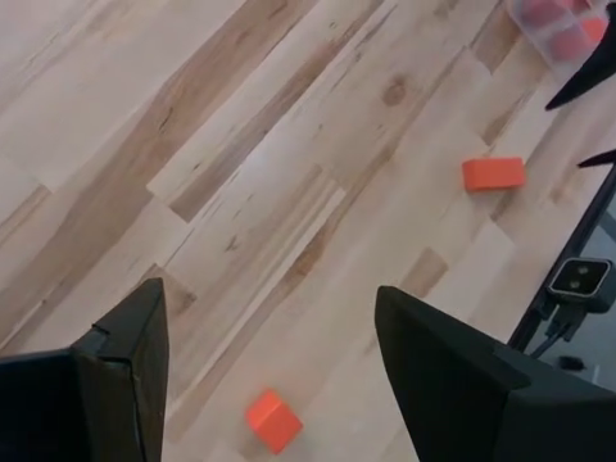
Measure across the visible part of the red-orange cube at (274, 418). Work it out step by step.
Real size ≈ 3.3 cm
Edge pixels: (256, 436), (289, 405)
Apparent size = √((289 − 256)² + (436 − 405)²) = 45 px
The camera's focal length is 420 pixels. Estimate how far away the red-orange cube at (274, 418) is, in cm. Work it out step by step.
Distance from the camera = focal length × real size ÷ apparent size = 420 × 3.3 ÷ 45 = 30.8 cm
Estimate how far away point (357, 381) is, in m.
0.36
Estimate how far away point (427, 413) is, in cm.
8.1
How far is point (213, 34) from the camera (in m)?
0.34
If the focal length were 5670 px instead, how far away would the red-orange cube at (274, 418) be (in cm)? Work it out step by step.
Distance from the camera = focal length × real size ÷ apparent size = 5670 × 3.3 ÷ 45 = 415.8 cm
